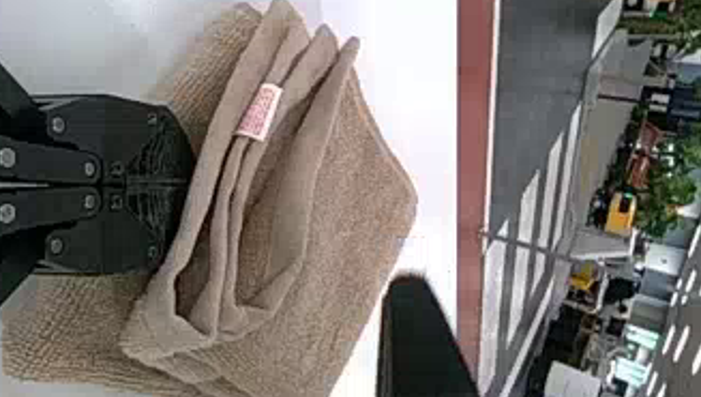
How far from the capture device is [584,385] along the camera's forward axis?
300.59 inches

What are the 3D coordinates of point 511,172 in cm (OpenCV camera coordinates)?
(135.9, -21.9, 391.4)

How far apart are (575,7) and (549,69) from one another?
0.84m

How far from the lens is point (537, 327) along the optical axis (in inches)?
277.21

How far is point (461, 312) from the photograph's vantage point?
12.120ft

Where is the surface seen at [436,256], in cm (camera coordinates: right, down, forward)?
(10.0, 6.7, 54.5)

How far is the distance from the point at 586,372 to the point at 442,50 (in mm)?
9190

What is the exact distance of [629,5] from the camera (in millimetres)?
7180

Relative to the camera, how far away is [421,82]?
0.42 m

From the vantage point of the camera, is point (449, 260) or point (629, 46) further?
point (629, 46)

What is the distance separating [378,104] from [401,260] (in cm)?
17.4

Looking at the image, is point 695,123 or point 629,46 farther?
point 695,123

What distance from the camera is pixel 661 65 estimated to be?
8.73 metres

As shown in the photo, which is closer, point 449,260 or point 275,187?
point 275,187

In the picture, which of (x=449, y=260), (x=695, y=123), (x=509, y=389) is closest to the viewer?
(x=449, y=260)

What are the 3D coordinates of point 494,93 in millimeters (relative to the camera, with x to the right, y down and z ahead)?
(969, -711, 3107)

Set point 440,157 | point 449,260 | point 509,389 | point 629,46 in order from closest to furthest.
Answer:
1. point 440,157
2. point 449,260
3. point 509,389
4. point 629,46

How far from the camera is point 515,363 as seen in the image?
244.47 inches

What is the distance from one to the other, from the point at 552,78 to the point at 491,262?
185.4 centimetres

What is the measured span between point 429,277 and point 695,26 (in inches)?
343.55

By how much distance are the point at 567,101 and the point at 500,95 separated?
7.764 ft

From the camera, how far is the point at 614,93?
6.19 m

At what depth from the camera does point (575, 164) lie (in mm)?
6537
